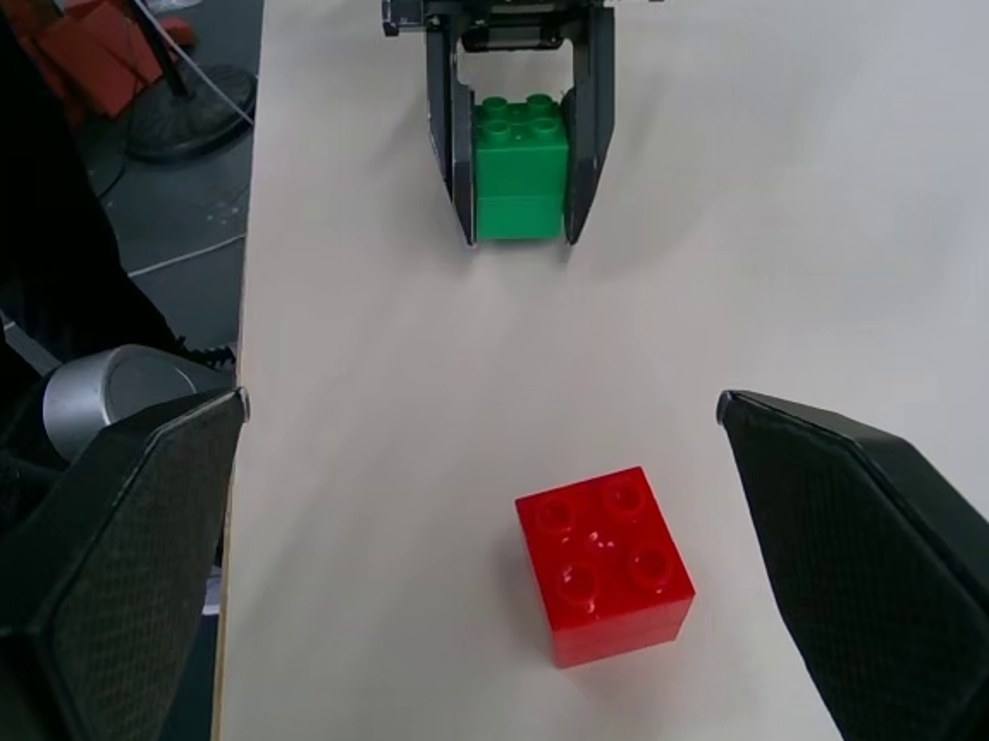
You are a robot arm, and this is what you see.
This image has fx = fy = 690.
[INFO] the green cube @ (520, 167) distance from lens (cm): 22.2
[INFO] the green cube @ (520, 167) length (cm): 4.8
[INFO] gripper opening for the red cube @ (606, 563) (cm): 3.0
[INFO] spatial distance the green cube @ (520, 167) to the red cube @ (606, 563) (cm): 13.1
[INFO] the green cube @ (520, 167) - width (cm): 3.0
